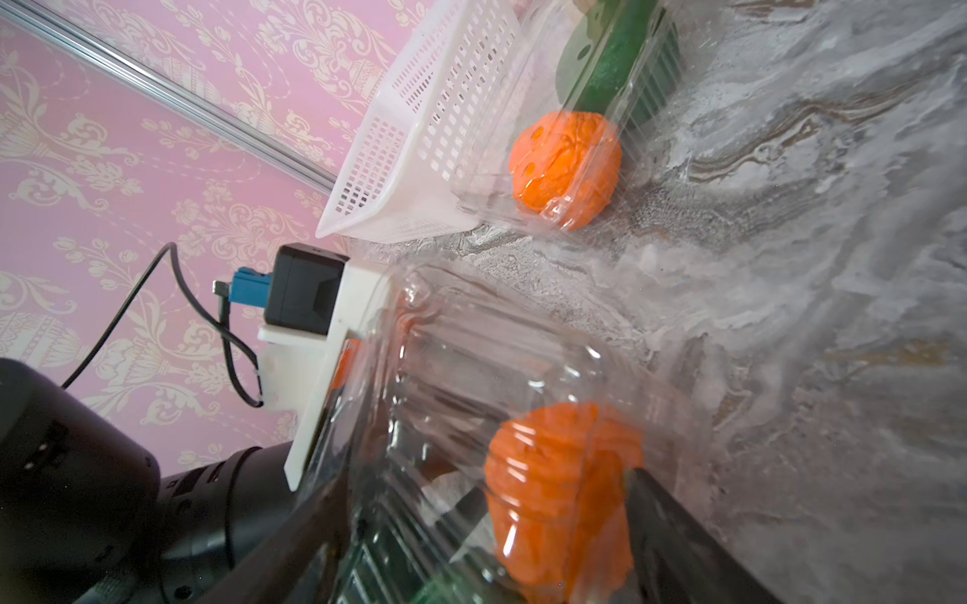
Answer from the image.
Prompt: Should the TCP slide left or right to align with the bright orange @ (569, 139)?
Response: Right

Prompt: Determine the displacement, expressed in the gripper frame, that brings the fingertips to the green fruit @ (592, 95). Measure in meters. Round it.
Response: Right 0.06 m, up 0.10 m, forward 0.16 m

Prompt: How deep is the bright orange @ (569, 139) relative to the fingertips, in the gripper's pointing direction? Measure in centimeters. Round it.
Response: 14 cm

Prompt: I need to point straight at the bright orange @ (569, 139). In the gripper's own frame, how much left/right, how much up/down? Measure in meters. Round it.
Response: Right 0.05 m, up 0.08 m

